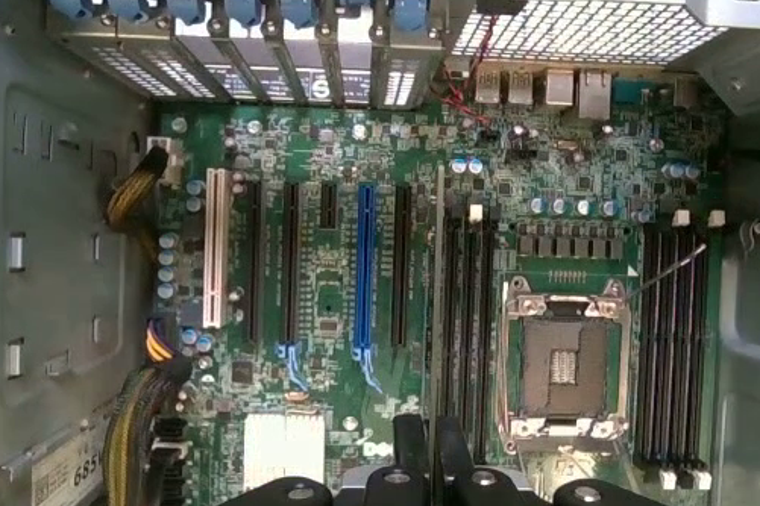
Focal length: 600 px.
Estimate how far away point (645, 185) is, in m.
0.342
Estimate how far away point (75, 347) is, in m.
0.259
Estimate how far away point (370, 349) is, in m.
0.340
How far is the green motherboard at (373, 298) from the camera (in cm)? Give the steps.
True size ~ 27.4 cm
Opposite edges: (158, 298), (642, 298)
Size in the image = 642 - 158 = 484 px
Depth = focal length * true size / size in the image = 600 * 27.4 / 484 = 34.0 cm
